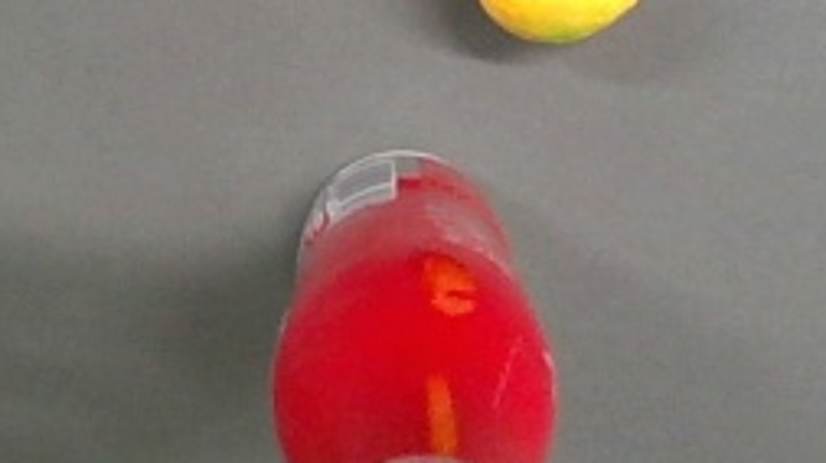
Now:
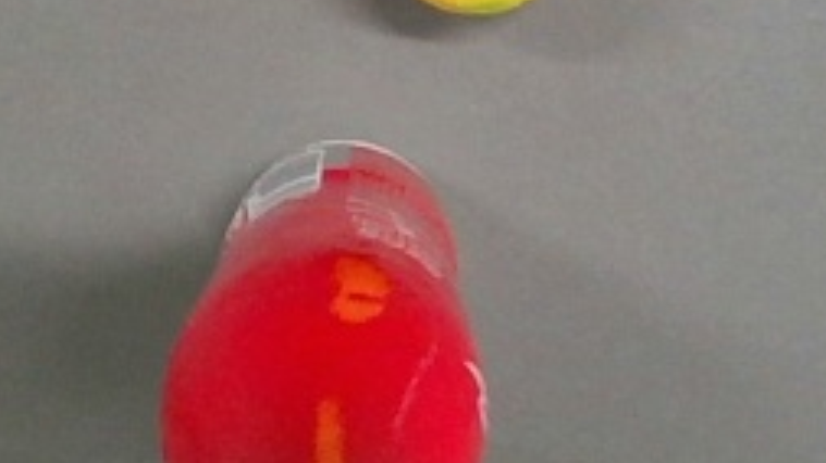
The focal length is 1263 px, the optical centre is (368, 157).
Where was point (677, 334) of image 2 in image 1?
[714, 338]
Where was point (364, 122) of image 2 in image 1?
[432, 136]
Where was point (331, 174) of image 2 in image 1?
[404, 182]
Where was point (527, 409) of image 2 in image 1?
[575, 402]
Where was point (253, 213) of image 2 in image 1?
[334, 216]
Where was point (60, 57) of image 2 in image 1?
[164, 67]
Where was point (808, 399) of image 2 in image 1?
out of view
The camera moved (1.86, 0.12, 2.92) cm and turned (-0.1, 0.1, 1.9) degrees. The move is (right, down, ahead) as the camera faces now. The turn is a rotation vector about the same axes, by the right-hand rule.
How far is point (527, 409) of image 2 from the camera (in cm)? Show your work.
Match in image 1: (575, 402)
Lens distortion: small
Corrected for the turn = (575, 402) rotated by (0.1, -0.1, -1.9) degrees = (581, 393)
Parallax in x = 581 − 527 = 54 px
Pixels from centre = 581 − 368 = 213 px
Depth = (focal length × move right − pixels from centre × move ahead) / parallax = (1263 × 1.86 − 213 × 2.92) / 54 = (2349.18 − 621.96) / 54 = 1727.22 / 54 = 32.0 cm
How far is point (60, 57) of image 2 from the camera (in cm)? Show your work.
Match in image 1: (164, 67)
Lens distortion: small
Corrected for the turn = (164, 67) rotated by (0.1, -0.1, -1.9) degrees = (159, 72)
Parallax in x = 159 − 60 = 99 px
Pixels from centre = 159 − 368 = -209 px
Depth = (focal length × move right − pixels from centre × move ahead) / parallax = (1263 × 1.86 − (-209) × 2.92) / 99 = (2349.18 − (-610.28)) / 99 = 2959.46 / 99 = 29.9 cm
